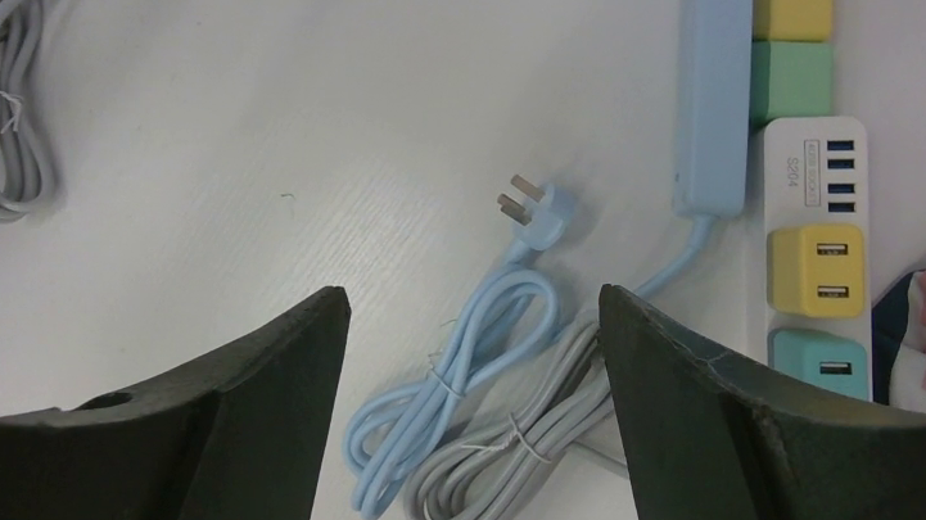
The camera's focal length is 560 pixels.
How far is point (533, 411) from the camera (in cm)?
30.2
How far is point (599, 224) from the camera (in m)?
0.324
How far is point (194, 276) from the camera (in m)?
0.370
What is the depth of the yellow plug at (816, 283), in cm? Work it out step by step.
True size: about 3.9 cm
Edges: (816, 225), (816, 317)
Size in pixels = 317 - 225 = 92 px
Distance = focal length * true size / size in pixels = 560 * 3.9 / 92 = 23.7 cm
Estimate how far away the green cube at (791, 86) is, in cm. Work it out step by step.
True size: about 3.8 cm
Edges: (791, 43), (791, 116)
Size in pixels = 116 - 43 = 73 px
Distance = focal length * true size / size in pixels = 560 * 3.8 / 73 = 29.2 cm
